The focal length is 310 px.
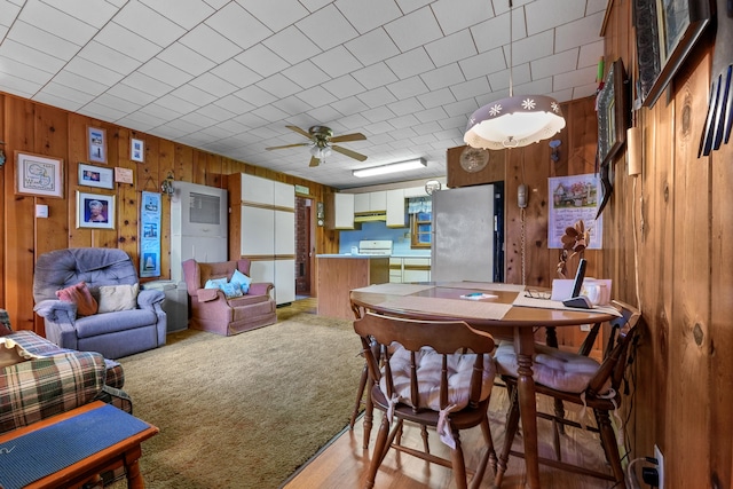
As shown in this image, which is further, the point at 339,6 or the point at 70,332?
the point at 70,332

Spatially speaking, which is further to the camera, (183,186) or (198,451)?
(183,186)

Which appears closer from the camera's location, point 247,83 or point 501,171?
point 247,83

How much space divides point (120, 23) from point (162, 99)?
1.10 m

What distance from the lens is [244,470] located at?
1446mm

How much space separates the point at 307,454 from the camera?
1555 millimetres

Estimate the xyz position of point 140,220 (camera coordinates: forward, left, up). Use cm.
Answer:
(387, 283, 30)

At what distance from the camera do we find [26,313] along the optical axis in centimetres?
306

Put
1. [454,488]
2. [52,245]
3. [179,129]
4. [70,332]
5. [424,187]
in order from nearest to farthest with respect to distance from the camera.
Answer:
[454,488] → [70,332] → [52,245] → [179,129] → [424,187]

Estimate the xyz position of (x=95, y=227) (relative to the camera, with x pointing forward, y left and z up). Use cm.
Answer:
(347, 305, 19)

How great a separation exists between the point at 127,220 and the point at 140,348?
1643 millimetres

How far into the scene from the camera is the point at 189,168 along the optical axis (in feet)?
14.5

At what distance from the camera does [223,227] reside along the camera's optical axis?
4703 millimetres

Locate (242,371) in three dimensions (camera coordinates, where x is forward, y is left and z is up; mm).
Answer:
(2604, 1047, -1071)

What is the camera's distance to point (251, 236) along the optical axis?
189 inches

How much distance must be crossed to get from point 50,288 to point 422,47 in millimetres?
3909

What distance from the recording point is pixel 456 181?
3672 millimetres

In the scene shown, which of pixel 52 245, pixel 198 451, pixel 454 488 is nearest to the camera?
pixel 454 488

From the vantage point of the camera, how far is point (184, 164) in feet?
14.3

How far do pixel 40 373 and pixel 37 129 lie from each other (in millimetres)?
3454

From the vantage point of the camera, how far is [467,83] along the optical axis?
2.72 m

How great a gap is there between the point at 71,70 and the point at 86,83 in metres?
0.19

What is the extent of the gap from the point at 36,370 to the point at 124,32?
2.22m
